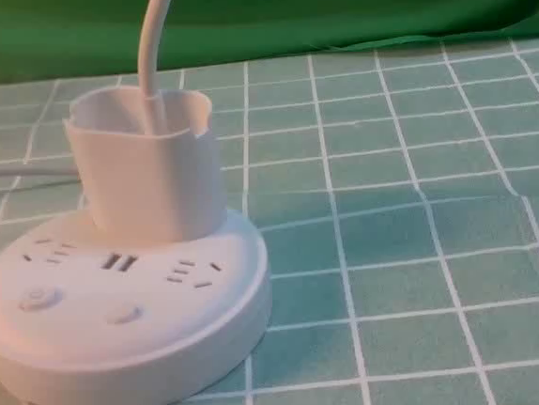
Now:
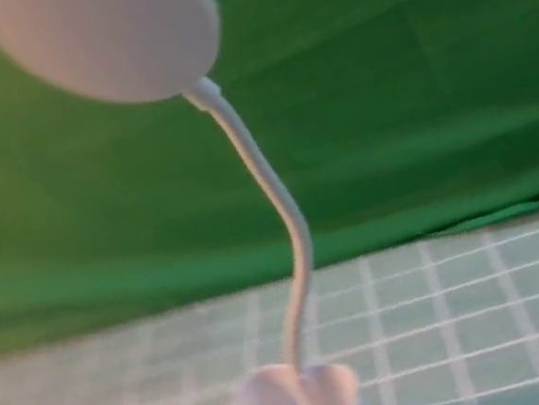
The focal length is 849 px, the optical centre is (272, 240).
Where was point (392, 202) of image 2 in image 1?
[288, 7]
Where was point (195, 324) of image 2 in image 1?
[49, 96]
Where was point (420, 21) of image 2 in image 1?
out of view
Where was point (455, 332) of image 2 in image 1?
[327, 135]
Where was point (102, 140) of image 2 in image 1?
out of view
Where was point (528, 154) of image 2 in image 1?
out of view
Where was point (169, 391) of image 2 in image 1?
[5, 149]
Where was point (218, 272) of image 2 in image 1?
[85, 47]
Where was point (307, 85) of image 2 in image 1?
out of view
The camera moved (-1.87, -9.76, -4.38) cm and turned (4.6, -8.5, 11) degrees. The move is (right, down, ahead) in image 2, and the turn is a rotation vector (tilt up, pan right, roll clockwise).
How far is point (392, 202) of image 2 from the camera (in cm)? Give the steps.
Same point in image 1: (288, 7)
Lens distortion: small
With the camera's turn undone = (288, 7) rotated by (-4.6, 8.5, -11) degrees = (375, 66)
Shift in y = 66 − 202 = -136 px
Pixels from centre = 66 − 240 = -174 px
Depth = (focal length × move down − pixels from centre × move ahead) ÷ shift = (849 × (-9.76) − (-174) × (-4.38)) ÷ (-136) = (-8286.24 − 762.12) ÷ (-136) = -9048.36 ÷ (-136) = 66.5 cm
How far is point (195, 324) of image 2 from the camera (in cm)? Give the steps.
Same point in image 1: (49, 96)
Lens distortion: small
With the camera's turn undone = (49, 96) rotated by (-4.6, 8.5, -11) degrees = (164, 200)
Shift in y = 200 − 324 = -124 px
Pixels from centre = 200 − 240 = -40 px
Depth = (focal length × move down − pixels from centre × move ahead) ÷ shift = (849 × (-9.76) − (-40) × (-4.38)) ÷ (-124) = (-8286.24 − 175.2) ÷ (-124) = -8461.44 ÷ (-124) = 68.2 cm
